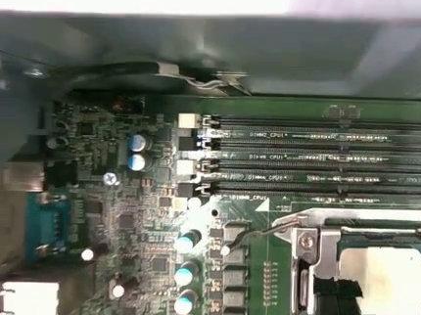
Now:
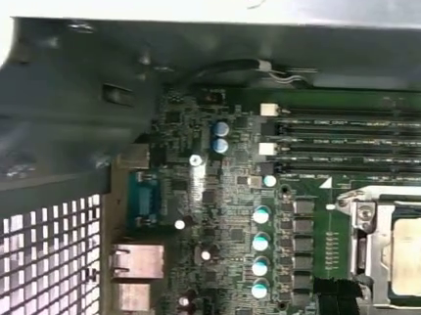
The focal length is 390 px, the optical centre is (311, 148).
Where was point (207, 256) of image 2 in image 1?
[119, 292]
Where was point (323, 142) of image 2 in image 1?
[259, 157]
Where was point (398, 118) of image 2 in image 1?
[347, 130]
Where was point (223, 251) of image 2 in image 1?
[144, 284]
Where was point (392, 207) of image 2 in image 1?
[337, 235]
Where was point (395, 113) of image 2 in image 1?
[342, 124]
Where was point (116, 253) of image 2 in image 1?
[1, 294]
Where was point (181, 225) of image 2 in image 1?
[89, 255]
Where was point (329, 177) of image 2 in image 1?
[266, 198]
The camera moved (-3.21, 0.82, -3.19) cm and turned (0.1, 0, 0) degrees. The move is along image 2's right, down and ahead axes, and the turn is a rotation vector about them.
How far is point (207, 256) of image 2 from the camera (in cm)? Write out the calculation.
Same point in image 1: (119, 292)
Lens distortion: small
Without the rotation = (119, 292) rotated by (-0.1, 0, 0) degrees = (119, 293)
Shift in x = 119 - 207 = -88 px
Pixels from centre = 119 - 311 = -192 px
Depth = (focal length · move right - pixels from centre · move ahead) / shift = (390 · (-3.21) - (-192) · (-3.19)) / (-88) = (-1251.9 - 612.48) / (-88) = -1864.38 / (-88) = 21.2 cm
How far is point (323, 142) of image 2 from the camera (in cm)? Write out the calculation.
Same point in image 1: (259, 157)
Lens distortion: small
Without the rotation = (259, 157) rotated by (-0.1, 0, 0) degrees = (259, 158)
Shift in x = 259 - 323 = -64 px
Pixels from centre = 259 - 311 = -52 px
Depth = (focal length · move right - pixels from centre · move ahead) / shift = (390 · (-3.21) - (-52) · (-3.19)) / (-64) = (-1251.9 - 165.88) / (-64) = -1417.78 / (-64) = 22.2 cm
